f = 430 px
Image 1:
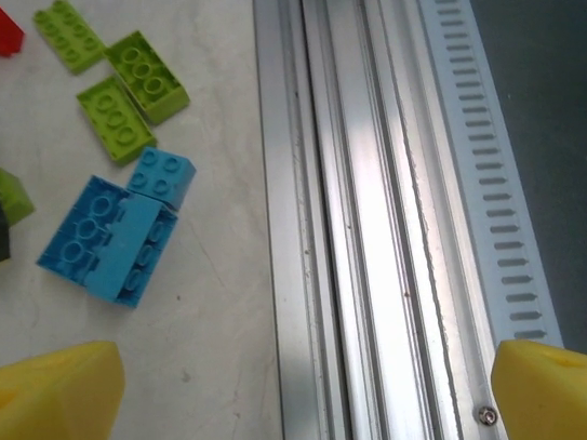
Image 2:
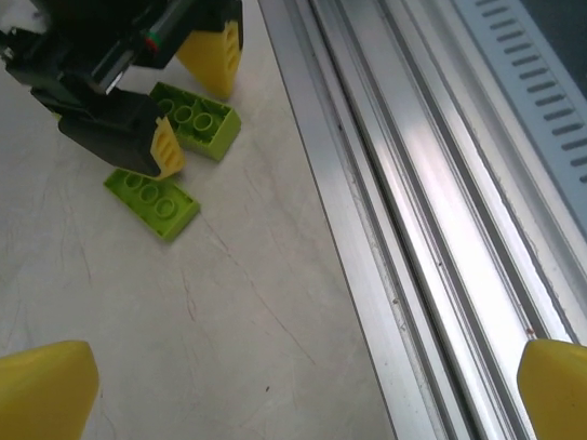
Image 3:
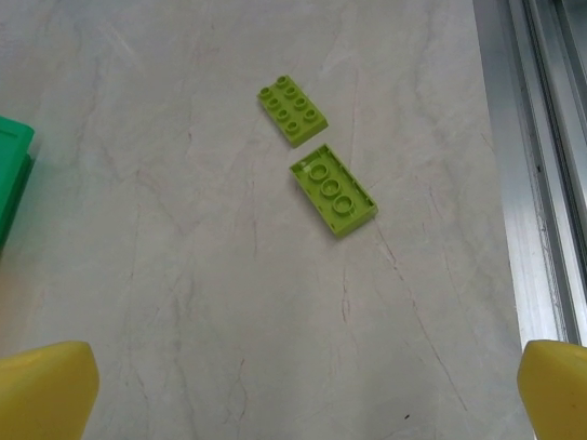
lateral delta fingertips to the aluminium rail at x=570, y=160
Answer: Right 160 mm.
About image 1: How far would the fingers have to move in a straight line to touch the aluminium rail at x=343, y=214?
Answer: ~194 mm.
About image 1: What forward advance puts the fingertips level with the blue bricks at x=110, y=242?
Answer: ~144 mm.
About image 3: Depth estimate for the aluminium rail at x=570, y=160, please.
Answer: ~254 mm.
